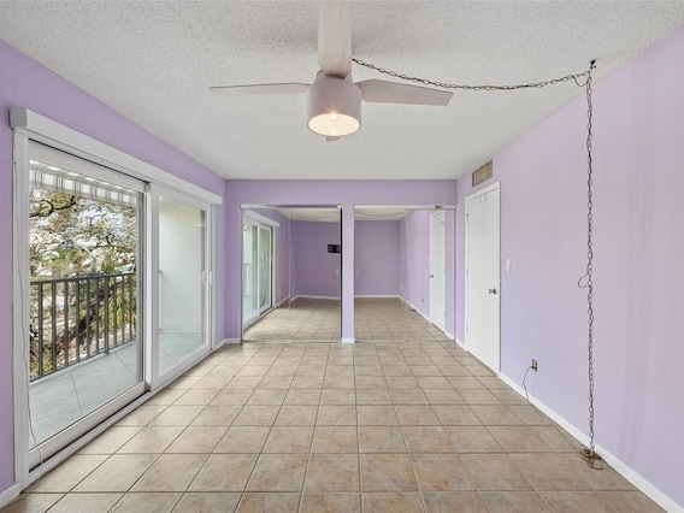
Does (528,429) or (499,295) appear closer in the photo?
(528,429)

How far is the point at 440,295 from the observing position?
206 inches

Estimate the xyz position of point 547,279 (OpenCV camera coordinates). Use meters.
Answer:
(1.71, 0.19, 2.55)

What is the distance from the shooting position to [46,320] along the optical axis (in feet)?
9.77

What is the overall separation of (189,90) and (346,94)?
4.62 ft

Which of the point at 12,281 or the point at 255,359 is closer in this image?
the point at 12,281

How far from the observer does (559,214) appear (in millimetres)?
2413

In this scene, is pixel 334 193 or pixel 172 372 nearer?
pixel 172 372

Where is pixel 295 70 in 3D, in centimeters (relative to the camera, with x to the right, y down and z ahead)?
(-28, -114, 191)

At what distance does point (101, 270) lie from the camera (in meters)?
3.19

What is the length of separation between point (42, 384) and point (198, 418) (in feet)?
5.28

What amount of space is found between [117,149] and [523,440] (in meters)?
3.75

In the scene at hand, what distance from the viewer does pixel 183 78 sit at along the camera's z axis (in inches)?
79.5

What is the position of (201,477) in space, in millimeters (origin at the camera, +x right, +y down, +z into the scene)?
(-830, 1311, 1861)

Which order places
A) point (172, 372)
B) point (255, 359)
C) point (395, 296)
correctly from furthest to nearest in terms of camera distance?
point (395, 296) > point (255, 359) > point (172, 372)

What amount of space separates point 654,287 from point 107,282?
452cm

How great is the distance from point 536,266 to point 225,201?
4084 mm

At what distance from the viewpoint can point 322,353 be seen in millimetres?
4142

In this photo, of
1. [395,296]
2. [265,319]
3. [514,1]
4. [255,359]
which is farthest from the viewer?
[395,296]

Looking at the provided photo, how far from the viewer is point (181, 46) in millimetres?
1701

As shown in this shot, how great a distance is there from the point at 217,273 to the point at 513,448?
12.8 feet

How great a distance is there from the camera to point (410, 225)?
7.15 m

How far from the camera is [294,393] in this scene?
2.96 meters
